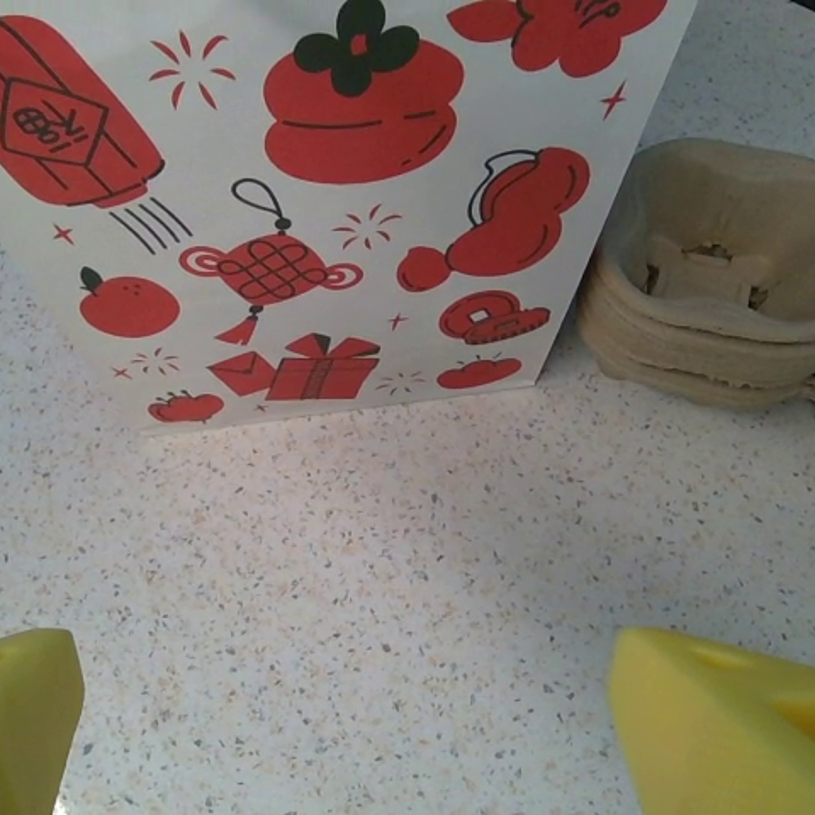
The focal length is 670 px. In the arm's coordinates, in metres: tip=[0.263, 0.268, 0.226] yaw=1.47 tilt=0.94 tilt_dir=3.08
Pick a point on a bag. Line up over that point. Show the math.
Bag: pixel (275, 207)
Spot straight below the gripper: (367, 725)
Offset right in the picture ~ -0.024 m
Offset up in the picture ~ 0.143 m
Picture right, in the arm's axes = (cos(yaw), sin(yaw)) = (cos(1.47), sin(1.47)) = (0.101, 0.995)
Picture up, in the arm's axes = (-sin(yaw), cos(yaw)) = (-0.995, 0.101)
Move = offset right * picture right + offset up * picture up = -0.024 * (0.101, 0.995) + 0.143 * (-0.995, 0.101) = (-0.145, -0.009) m
Target = tip + move = (0.263, 0.268) + (-0.145, -0.009) = (0.118, 0.259) m
Length of the move = sqrt((-0.145)**2 + (-0.009)**2) = 0.145 m
Lined up before the move (within 0.02 m)? 0.145 >= 0.02, so no
